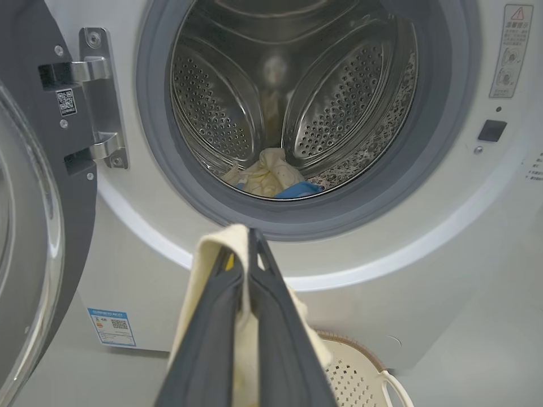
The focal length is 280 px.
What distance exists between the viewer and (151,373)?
484 mm

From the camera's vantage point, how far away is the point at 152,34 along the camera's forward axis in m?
0.235

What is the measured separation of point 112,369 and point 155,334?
122mm

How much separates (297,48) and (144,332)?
23.22 inches

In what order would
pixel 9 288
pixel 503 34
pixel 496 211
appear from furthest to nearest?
1. pixel 496 211
2. pixel 503 34
3. pixel 9 288

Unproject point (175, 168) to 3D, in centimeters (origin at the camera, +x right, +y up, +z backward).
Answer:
(-11.1, 4.0, -31.1)

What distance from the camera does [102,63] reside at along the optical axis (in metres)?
0.238

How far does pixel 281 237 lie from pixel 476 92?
0.262 m

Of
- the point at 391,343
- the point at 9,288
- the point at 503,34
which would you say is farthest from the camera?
the point at 391,343

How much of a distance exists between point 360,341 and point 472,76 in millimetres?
412

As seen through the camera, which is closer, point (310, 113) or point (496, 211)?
point (496, 211)

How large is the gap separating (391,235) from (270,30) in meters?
0.415

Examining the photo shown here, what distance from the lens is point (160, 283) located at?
38.6 cm

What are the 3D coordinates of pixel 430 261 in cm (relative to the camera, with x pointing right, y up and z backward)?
(20.5, -7.5, -37.8)

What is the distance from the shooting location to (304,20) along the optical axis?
49.5cm

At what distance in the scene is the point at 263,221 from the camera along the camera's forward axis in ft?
1.207

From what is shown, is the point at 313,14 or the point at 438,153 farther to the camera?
the point at 313,14

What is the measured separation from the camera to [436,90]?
11.57 inches

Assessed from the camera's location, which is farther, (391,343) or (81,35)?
(391,343)

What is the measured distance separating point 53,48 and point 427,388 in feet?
2.438

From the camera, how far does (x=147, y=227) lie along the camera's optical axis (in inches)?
13.76

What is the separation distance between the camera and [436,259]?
376 mm

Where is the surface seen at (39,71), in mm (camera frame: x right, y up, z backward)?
(-174, 100, -185)
